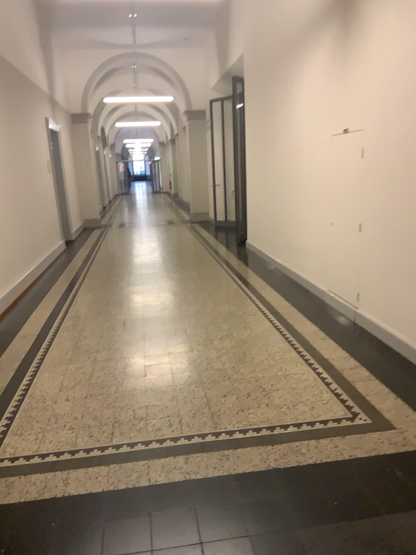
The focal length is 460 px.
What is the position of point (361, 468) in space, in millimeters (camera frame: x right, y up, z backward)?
(764, -971, -2271)

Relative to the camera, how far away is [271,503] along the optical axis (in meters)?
2.06

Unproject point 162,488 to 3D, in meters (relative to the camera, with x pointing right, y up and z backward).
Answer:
(-0.21, -1.02, -2.18)

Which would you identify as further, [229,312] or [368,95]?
[229,312]

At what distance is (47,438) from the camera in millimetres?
2648

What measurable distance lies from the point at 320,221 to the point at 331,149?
0.76m

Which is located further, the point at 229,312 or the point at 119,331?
the point at 229,312

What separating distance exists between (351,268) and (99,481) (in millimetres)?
3021

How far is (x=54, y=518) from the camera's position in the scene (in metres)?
2.02

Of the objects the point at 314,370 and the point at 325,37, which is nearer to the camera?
the point at 314,370

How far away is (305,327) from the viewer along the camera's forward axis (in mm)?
4238

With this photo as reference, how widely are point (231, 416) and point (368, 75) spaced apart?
9.65 ft

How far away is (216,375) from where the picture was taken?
11.1 ft

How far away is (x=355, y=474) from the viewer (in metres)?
2.23

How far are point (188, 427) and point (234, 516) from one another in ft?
2.50

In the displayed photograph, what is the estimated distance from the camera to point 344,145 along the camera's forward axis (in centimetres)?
434

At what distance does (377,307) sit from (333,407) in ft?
4.51

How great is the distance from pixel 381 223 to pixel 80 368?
2.68 metres

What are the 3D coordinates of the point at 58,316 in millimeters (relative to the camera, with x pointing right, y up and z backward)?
(-1550, -470, -4801)

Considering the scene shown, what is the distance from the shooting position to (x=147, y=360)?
12.0 ft

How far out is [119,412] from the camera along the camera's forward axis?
291 cm

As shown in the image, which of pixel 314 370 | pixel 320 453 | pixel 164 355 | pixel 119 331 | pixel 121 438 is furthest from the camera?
pixel 119 331

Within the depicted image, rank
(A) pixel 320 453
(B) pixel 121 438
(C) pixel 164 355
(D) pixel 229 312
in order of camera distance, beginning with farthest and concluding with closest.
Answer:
(D) pixel 229 312, (C) pixel 164 355, (B) pixel 121 438, (A) pixel 320 453
